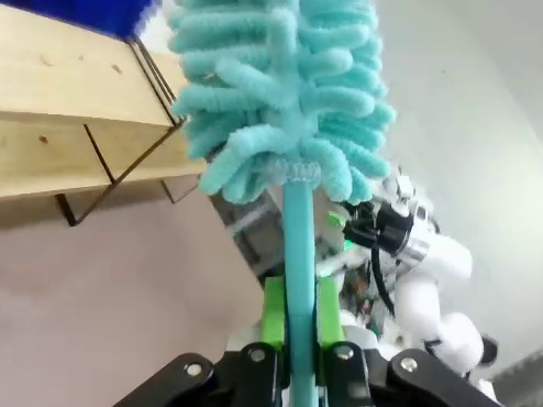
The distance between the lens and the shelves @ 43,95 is 41.7 centimetres.
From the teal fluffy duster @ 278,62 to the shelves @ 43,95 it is 43.0 centimetres.
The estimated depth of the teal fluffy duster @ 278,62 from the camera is 10.2 centimetres.
